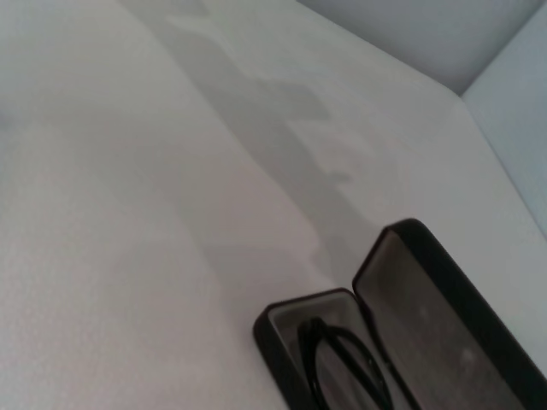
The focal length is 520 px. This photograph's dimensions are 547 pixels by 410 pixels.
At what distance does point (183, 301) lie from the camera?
0.208m

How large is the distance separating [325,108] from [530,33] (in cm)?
29.2

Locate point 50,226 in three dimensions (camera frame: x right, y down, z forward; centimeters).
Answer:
(-8.9, 0.8, 20.3)

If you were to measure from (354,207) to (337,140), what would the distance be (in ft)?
0.215

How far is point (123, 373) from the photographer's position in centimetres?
18.2

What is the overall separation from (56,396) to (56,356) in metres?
0.013

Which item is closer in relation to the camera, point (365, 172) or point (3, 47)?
point (3, 47)

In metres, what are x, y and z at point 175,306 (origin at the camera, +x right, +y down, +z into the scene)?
(-0.041, 0.040, 0.205)

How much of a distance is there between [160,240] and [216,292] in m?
0.033

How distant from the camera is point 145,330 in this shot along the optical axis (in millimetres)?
193

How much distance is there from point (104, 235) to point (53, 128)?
0.210ft

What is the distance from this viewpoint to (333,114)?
391mm

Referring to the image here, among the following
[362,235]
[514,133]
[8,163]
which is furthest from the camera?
[514,133]

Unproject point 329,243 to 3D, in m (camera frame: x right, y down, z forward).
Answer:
(0.027, 0.021, 0.282)

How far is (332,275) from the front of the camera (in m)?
0.267

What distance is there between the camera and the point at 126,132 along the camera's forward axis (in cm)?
25.8

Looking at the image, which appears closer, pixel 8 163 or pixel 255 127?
pixel 8 163

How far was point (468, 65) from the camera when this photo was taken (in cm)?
58.9

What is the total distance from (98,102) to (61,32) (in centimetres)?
5.5

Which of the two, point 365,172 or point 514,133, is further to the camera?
point 514,133

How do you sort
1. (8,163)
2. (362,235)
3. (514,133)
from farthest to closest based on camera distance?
(514,133) > (362,235) > (8,163)

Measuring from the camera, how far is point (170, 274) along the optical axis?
0.213 metres

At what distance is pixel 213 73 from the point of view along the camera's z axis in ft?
1.125
